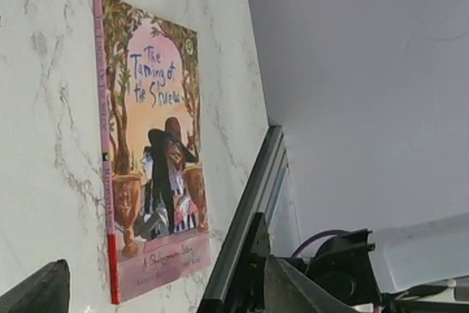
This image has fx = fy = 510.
Question: Suppose a hand presses on the camera-view right side of the black rail @ x=235, y=283 and shoves it sideways; will the black rail @ x=235, y=283 go toward the gripper or away from the gripper?
Answer: Toward the gripper

Question: Suppose the black rail @ x=235, y=283 is to be moved into the pink-purple book @ x=151, y=140's column of the photo. Is the needed shift toward the right?
Answer: No

Question: With depth measured from the camera, does `depth(the pink-purple book @ x=151, y=140) > depth(the black rail @ x=235, y=283)` hold?
Answer: No

Question: Suppose the wrist-camera picture is spun 180 degrees. Of the black rail @ x=235, y=283 or the pink-purple book @ x=151, y=140, which ends up closer to the image's bottom?
Answer: The pink-purple book

